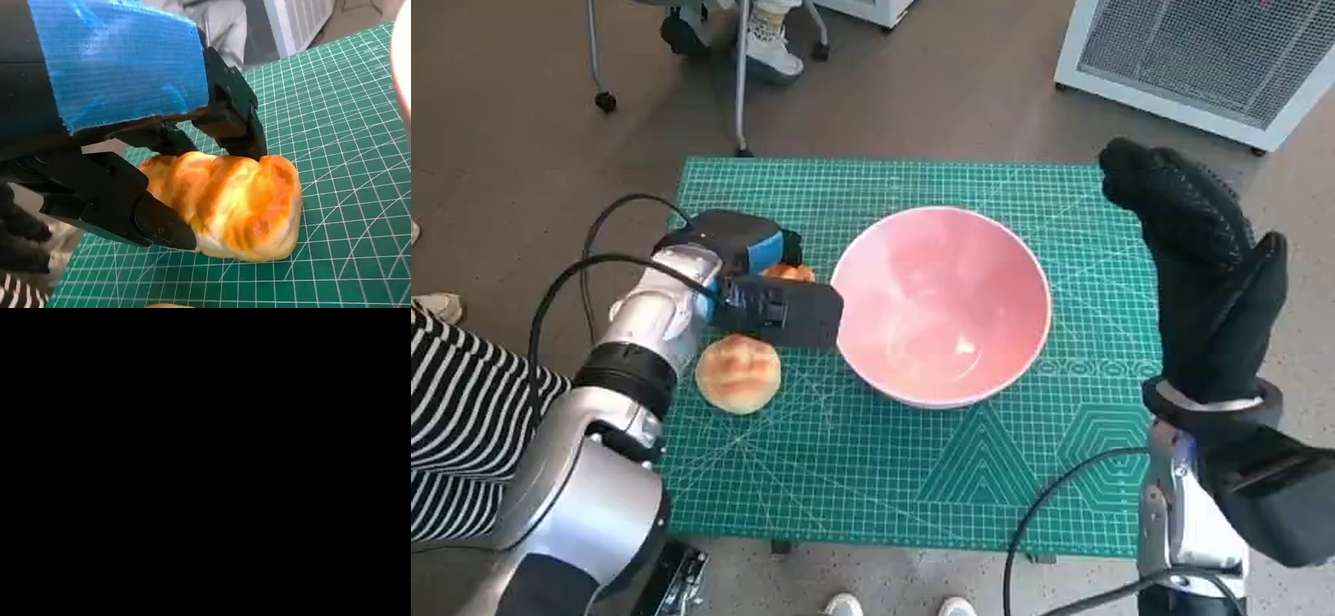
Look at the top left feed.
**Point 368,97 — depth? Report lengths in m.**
About 0.187 m from the camera.

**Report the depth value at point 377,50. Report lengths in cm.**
I'd say 21.9 cm.

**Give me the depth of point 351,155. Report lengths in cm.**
16.0 cm or so.

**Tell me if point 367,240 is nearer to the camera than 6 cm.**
no

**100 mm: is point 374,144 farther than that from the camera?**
yes

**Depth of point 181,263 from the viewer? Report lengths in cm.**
Depth: 16.2 cm.

